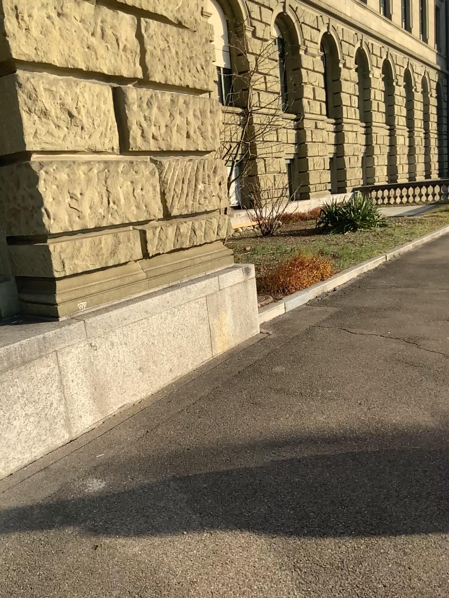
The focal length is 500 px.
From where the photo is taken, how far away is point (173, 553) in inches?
81.6

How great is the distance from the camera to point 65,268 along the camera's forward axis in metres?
3.20

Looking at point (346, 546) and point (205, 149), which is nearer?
point (346, 546)

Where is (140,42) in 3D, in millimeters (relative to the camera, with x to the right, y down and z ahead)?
(-611, -1841, 3645)

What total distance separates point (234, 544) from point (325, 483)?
23.3 inches

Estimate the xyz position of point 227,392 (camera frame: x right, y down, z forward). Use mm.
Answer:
(24, 726, 3598)

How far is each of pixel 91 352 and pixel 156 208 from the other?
128 centimetres

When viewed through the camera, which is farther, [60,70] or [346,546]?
[60,70]

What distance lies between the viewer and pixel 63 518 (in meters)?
2.35

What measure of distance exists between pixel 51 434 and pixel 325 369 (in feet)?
6.67

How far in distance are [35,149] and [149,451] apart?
1.94 meters

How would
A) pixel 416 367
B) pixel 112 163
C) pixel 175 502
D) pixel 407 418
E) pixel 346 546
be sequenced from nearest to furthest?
1. pixel 346 546
2. pixel 175 502
3. pixel 407 418
4. pixel 112 163
5. pixel 416 367

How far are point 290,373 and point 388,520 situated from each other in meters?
1.71

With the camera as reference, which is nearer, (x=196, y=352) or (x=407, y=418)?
(x=407, y=418)

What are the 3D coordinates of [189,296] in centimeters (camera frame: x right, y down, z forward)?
(-28, 3, 401)

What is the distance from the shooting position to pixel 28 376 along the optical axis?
2.85 meters

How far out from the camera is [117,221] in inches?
140

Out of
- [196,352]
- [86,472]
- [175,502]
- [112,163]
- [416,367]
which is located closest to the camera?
[175,502]

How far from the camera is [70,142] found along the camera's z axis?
10.5ft

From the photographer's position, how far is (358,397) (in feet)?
11.0

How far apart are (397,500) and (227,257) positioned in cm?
276

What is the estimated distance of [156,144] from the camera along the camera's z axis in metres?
3.82

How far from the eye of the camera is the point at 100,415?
10.8 feet
